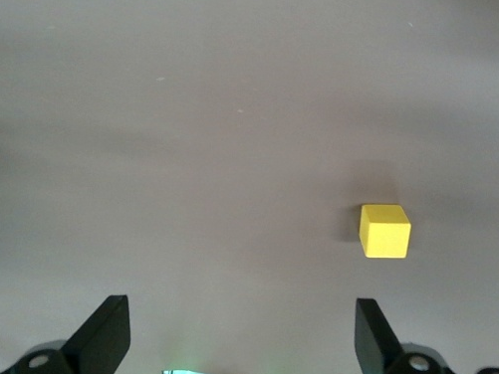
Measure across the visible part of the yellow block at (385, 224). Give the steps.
True span: about 6.6 cm
Edge pixels: (384, 256), (386, 205)
Span in the image = sqrt((386 - 384)^2 + (256 - 205)^2) = 51 px
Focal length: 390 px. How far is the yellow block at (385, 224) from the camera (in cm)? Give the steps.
Distance from the camera = focal length * true span / span in the image = 390 * 6.6 / 51 = 50.5 cm
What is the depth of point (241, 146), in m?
0.48
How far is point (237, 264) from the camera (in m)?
0.55
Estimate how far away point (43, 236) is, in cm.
54.4
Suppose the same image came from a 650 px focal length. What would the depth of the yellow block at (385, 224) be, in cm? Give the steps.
Distance from the camera = focal length * true span / span in the image = 650 * 6.6 / 51 = 84.1 cm
